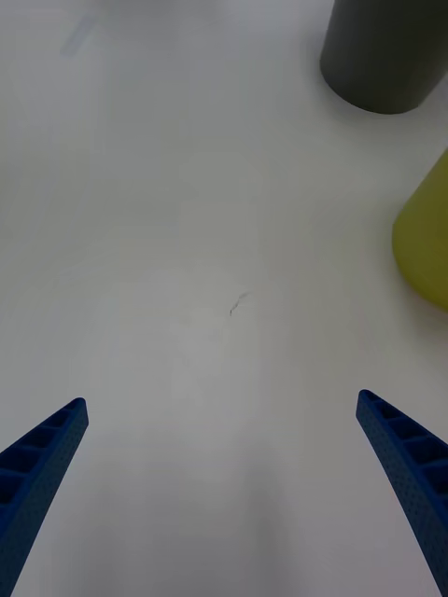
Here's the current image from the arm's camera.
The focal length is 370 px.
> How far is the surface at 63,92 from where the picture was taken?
43.3 cm
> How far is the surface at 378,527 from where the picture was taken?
30.0 cm
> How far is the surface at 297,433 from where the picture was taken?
31.8 cm
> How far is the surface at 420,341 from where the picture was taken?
37.1 cm
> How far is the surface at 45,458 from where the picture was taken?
11.7 cm
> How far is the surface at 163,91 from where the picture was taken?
44.7 cm
